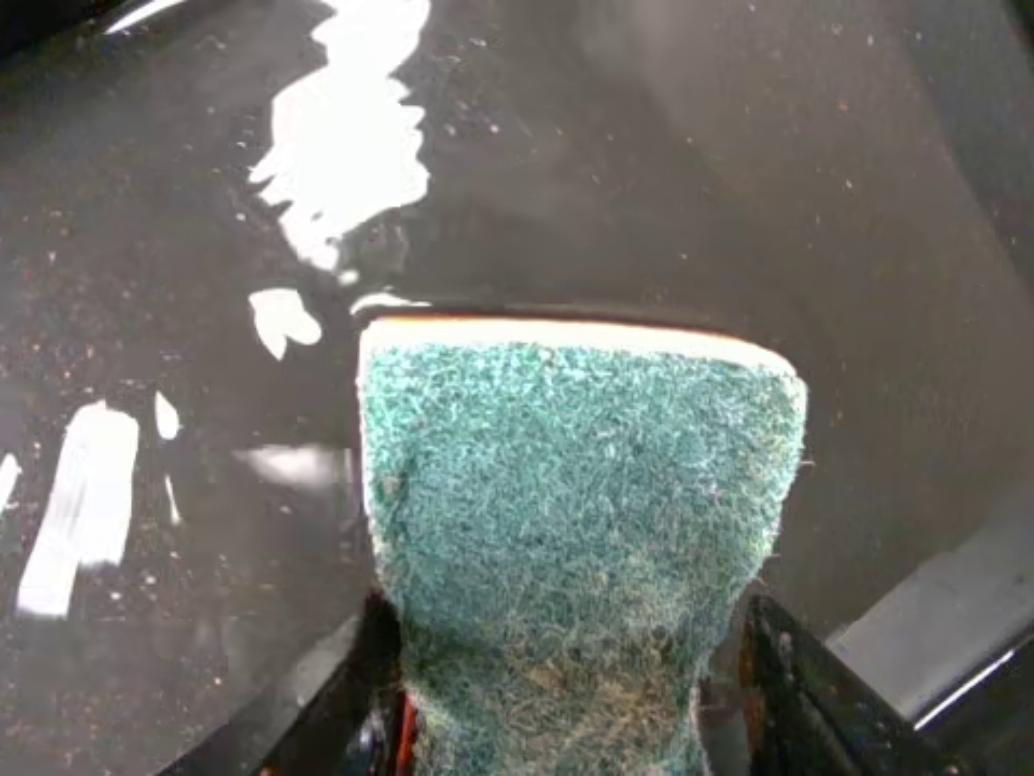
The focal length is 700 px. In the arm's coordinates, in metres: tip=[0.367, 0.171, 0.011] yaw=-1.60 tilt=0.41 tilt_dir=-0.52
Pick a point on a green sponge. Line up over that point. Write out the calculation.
Green sponge: pixel (574, 496)
Where the gripper would land: (566, 638)
Offset right in the picture ≈ -0.001 m
Offset up in the picture ≈ 0.021 m
Picture right, in the arm's axes = (cos(yaw), sin(yaw)) = (cos(-1.60), sin(-1.60)) = (-0.029, -1.000)
Picture up, in the arm's axes = (-sin(yaw), cos(yaw)) = (1.000, -0.029)
Move = offset right · picture right + offset up · picture up = -0.001 · (-0.029, -1.000) + 0.021 · (1.000, -0.029) = (0.021, 0.000) m
Goal = tip + move = (0.367, 0.171) + (0.021, 0.000) = (0.388, 0.171) m
Length of the move = √(0.021² + 0.000²) = 0.021 m
Lined up to begin with (within 0.02 m)? 0.021 ≥ 0.02, so no
